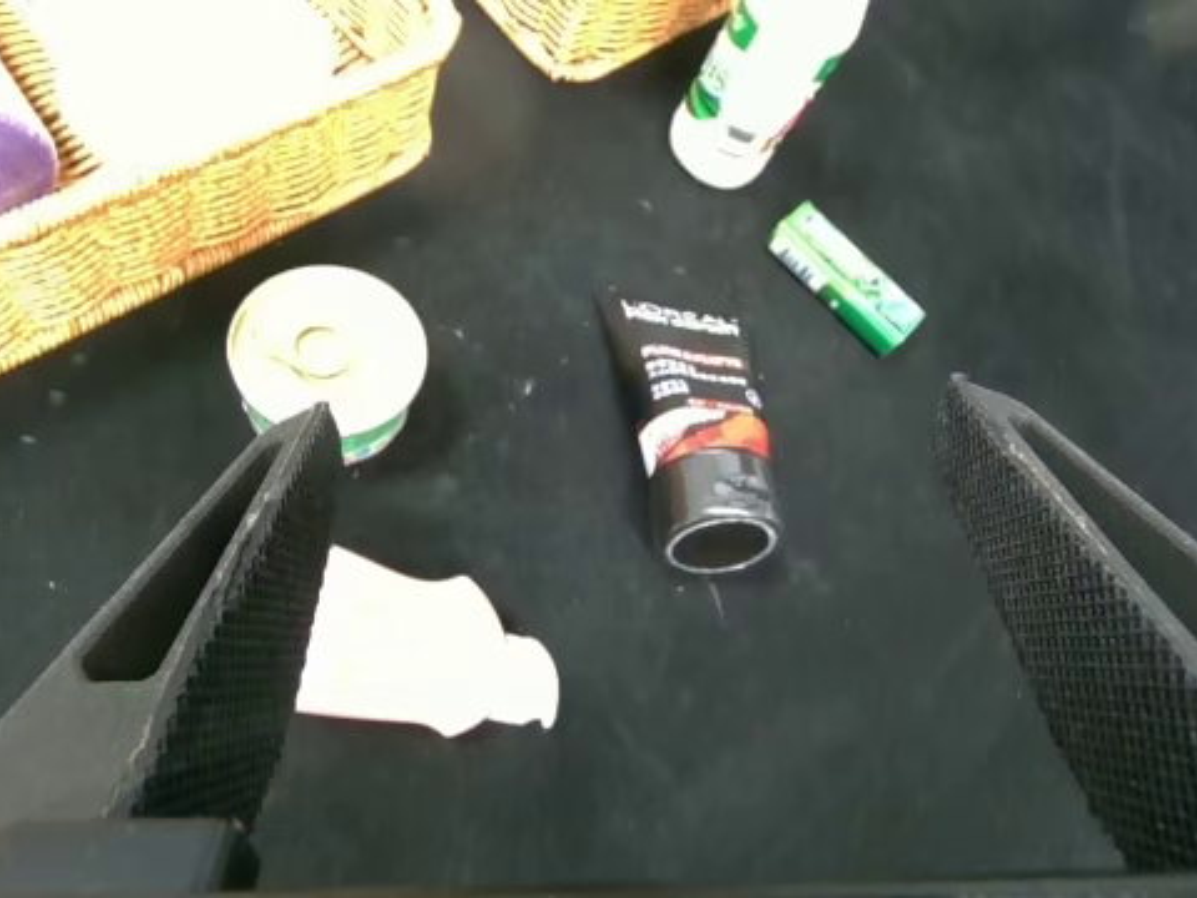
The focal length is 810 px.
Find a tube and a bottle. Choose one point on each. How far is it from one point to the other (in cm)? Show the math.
Tube: pixel (679, 350), depth ≈ 33.2 cm
Bottle: pixel (784, 38), depth ≈ 33.1 cm
Gap in the image plane ≈ 13.6 cm
Depth gap = 33.2 - 33.1 = 0.1 cm
Total distance = √(gap in the image plane² + depth gap²) = √(13.6² + 0.1²) = 13.6 cm
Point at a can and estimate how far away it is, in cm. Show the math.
Location: (325, 333)
Edge pixels: (231, 322), (416, 390)
Size in pixels = √((416 - 231)² + (390 - 322)²) = 197 px
Real size ≈ 6.5 cm
Distance from the camera = focal length · real size / size in pixels = 810 · 6.5 / 197 = 26.7 cm
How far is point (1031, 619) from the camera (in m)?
0.101
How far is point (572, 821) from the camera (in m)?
0.268
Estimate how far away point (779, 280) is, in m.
0.395
